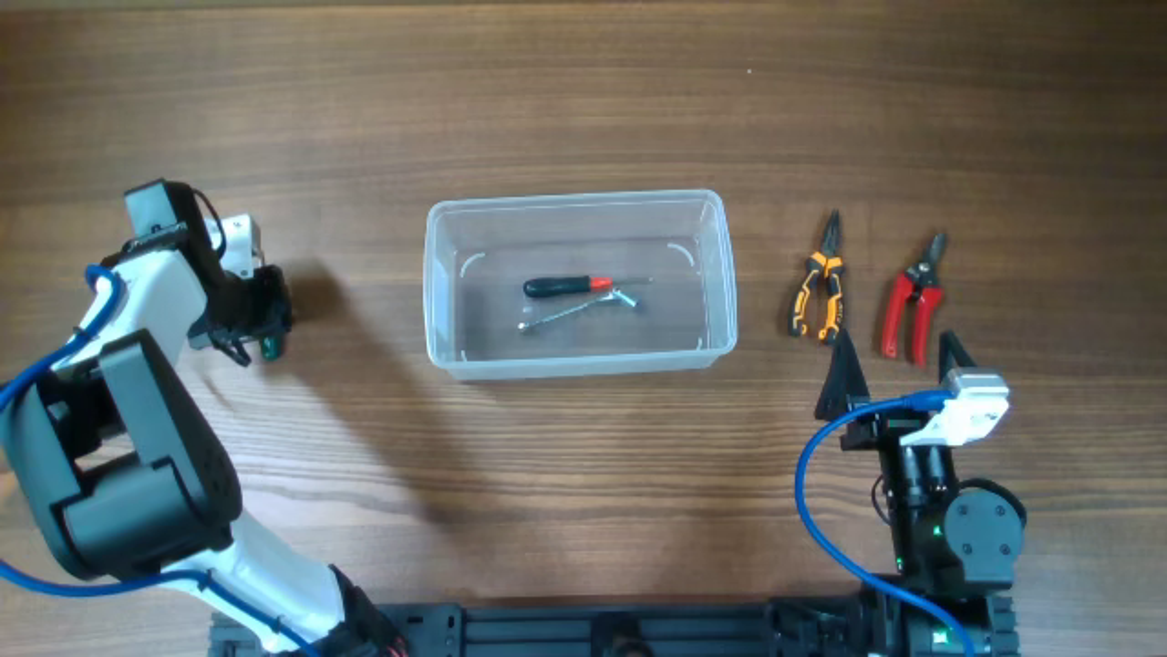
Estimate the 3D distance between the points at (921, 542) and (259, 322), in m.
0.639
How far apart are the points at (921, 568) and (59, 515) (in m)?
0.597
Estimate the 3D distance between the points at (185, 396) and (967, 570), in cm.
52.7
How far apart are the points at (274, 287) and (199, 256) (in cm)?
16.8
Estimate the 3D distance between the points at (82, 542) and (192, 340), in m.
0.401
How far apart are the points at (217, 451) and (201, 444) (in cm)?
2.3
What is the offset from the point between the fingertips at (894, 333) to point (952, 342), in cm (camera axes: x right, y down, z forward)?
4.9, 0.8, -0.7
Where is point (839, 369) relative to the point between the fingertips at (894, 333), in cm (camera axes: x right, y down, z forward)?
-5.2, 3.2, -1.0
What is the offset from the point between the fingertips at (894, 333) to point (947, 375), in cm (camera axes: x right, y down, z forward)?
5.0, 3.8, 0.6
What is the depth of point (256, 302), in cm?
82.2
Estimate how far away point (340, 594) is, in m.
0.688
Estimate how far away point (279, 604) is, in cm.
60.4
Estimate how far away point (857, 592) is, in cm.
71.8
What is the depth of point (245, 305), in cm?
79.6
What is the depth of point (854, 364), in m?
0.701
